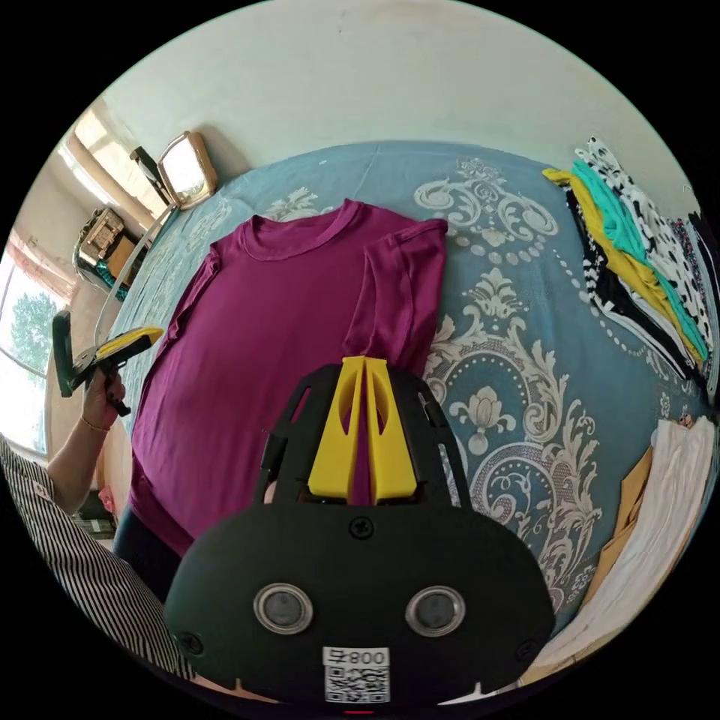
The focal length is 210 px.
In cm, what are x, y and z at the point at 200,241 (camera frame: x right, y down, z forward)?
(-48.7, -37.1, 45.3)

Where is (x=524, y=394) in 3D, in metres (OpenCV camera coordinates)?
(0.153, 0.028, 0.162)

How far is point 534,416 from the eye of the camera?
0.153m

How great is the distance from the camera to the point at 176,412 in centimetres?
26.3

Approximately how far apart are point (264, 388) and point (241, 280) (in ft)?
0.680

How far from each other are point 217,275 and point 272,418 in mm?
340

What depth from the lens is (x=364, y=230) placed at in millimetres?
271

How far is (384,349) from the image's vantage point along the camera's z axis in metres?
0.196

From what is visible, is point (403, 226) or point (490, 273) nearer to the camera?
point (490, 273)

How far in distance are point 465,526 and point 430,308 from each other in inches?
7.45

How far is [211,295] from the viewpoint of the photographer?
1.076ft

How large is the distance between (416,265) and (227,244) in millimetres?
431

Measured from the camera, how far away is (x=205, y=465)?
0.221m

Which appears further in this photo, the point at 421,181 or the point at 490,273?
the point at 421,181

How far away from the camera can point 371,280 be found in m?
0.233

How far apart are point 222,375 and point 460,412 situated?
298mm

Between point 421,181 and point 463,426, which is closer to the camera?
point 463,426

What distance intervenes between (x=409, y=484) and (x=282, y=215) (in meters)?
0.492

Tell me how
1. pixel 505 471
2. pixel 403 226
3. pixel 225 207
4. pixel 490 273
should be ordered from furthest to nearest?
pixel 225 207 > pixel 403 226 > pixel 490 273 > pixel 505 471

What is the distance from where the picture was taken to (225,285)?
12.65 inches

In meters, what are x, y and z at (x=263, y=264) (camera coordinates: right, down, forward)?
(-0.167, -0.169, 0.308)

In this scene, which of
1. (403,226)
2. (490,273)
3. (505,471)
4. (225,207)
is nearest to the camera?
(505,471)

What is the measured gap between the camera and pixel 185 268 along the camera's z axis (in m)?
0.425
